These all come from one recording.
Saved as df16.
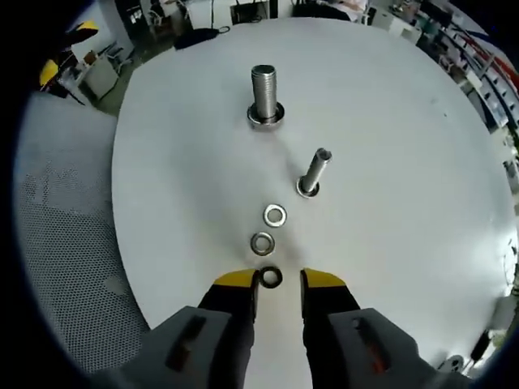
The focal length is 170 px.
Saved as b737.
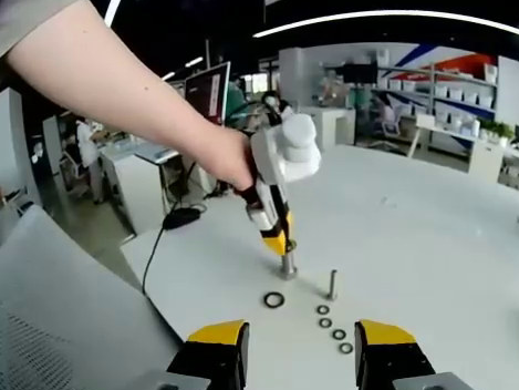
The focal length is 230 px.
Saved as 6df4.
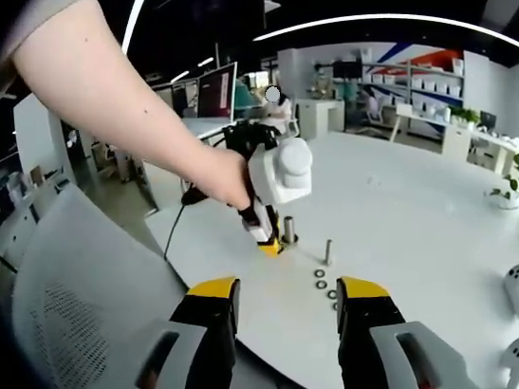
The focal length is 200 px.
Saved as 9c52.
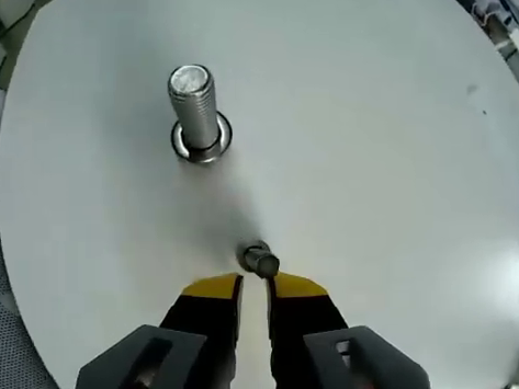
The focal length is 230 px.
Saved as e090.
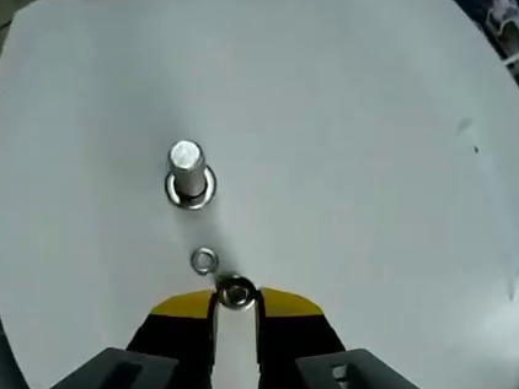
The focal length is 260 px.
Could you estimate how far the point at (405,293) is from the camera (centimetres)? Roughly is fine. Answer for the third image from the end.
Measured from the camera, the point at (405,293) is 24 cm away.

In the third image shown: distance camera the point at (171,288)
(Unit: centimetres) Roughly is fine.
The point at (171,288) has a depth from the camera of 33 cm.

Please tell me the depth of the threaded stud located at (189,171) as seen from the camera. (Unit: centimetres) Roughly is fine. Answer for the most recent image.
The camera is separated from the threaded stud located at (189,171) by 13 cm.

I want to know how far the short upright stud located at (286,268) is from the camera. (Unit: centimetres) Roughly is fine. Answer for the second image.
From the lens, the short upright stud located at (286,268) is about 38 cm away.

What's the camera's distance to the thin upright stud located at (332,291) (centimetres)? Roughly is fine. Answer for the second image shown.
The estimated depth of the thin upright stud located at (332,291) from the camera is 32 cm.

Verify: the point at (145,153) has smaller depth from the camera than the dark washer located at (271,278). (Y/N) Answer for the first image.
N

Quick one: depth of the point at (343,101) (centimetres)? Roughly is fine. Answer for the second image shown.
Measured from the camera, the point at (343,101) is 423 cm away.

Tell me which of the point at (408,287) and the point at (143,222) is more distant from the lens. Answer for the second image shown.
Measured from the camera, the farther of the point at (408,287) and the point at (143,222) is the point at (143,222).

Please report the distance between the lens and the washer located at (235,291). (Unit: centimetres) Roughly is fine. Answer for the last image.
Relative to the camera, the washer located at (235,291) sits at a depth of 12 cm.

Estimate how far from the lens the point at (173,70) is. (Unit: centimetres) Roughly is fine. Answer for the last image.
The distance from the camera to the point at (173,70) is 21 cm.

